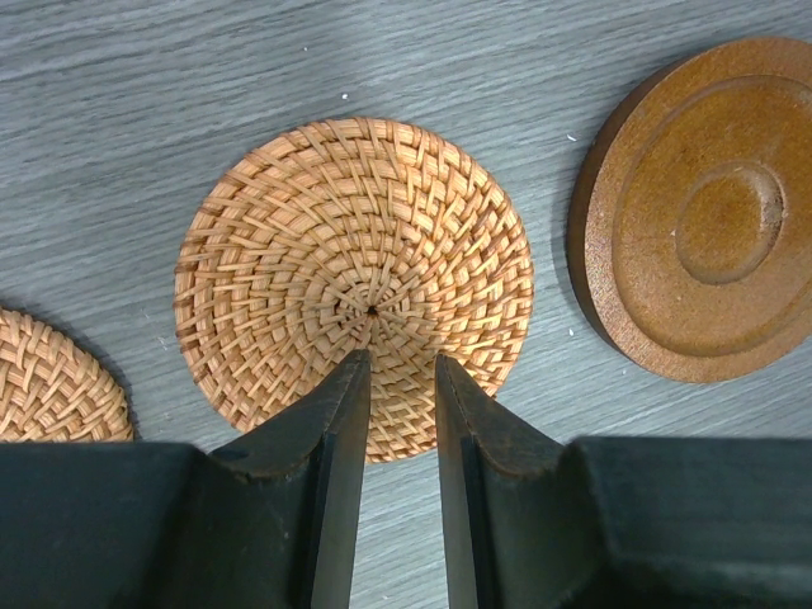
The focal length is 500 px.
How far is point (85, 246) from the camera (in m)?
0.13
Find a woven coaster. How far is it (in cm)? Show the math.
Pixel: (357, 234)
Opposite edges: (183, 244), (526, 326)
Size in the image = √((526 - 183)² + (326 - 244)²) = 353 px
True size ≈ 10.3 cm
Distance from the camera = focal length × true size / size in the image = 500 × 10.3 / 353 = 14.6 cm
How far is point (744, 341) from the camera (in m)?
0.17
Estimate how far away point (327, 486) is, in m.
0.07
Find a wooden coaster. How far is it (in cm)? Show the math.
Pixel: (689, 240)
Opposite edges: (689, 60), (689, 381)
Size in the image = 381 - 60 = 321 px
True size ≈ 10.2 cm
Distance from the camera = focal length × true size / size in the image = 500 × 10.2 / 321 = 15.9 cm
